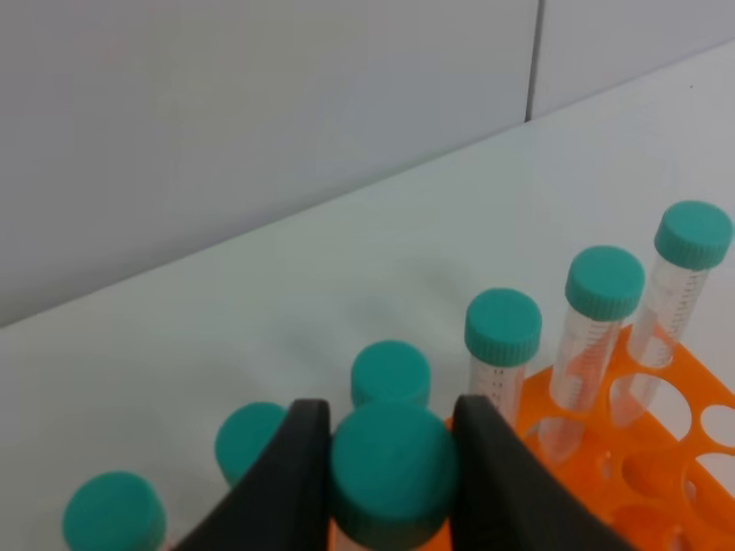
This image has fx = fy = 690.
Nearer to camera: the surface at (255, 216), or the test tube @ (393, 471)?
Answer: test tube @ (393, 471)
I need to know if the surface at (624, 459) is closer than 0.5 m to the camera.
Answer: Yep.
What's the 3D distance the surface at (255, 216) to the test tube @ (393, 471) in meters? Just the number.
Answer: 0.357
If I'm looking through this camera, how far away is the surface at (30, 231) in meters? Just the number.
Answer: 0.372
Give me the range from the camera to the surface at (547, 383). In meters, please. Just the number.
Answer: 0.298
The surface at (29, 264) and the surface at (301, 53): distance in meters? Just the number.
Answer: 0.189
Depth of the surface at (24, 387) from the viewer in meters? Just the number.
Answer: 0.364
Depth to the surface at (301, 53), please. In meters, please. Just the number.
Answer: 0.388
